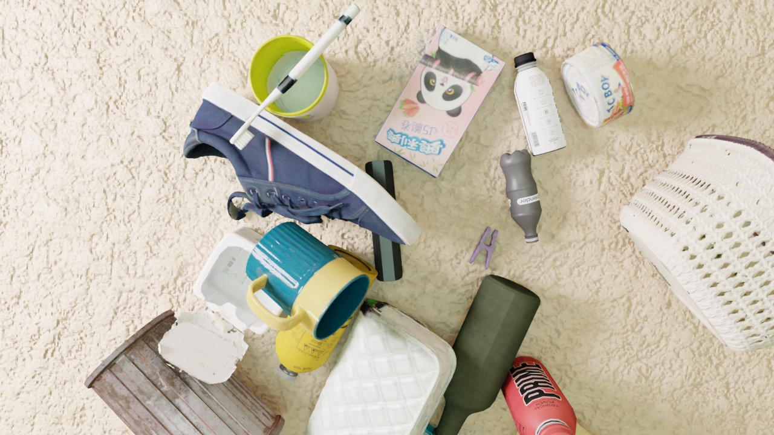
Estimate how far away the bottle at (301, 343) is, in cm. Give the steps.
Edges: (356, 255), (283, 377)
Real span ~ 17.0 cm
Span in the image = sqrt((356 - 283)**2 + (377 - 255)**2) = 142 px
Focal length ~ 550 px
Depth = focal length * real span / span in the image = 550 * 17.0 / 142 = 65.8 cm
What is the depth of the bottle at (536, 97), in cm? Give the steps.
Edges: (523, 54), (550, 152)
Real span ~ 11.7 cm
Span in the image = sqrt((550 - 523)**2 + (152 - 54)**2) = 102 px
Depth = focal length * real span / span in the image = 550 * 11.7 / 102 = 63.1 cm
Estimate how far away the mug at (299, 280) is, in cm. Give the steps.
Edges: (251, 252), (348, 319)
Real span ~ 12.2 cm
Span in the image = sqrt((348 - 251)**2 + (319 - 252)**2) = 118 px
Depth = focal length * real span / span in the image = 550 * 12.2 / 118 = 56.9 cm
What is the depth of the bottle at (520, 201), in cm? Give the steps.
Edges: (513, 151), (532, 242)
Real span ~ 11.0 cm
Span in the image = sqrt((532 - 513)**2 + (242 - 151)**2) = 93 px
Depth = focal length * real span / span in the image = 550 * 11.0 / 93 = 65.1 cm
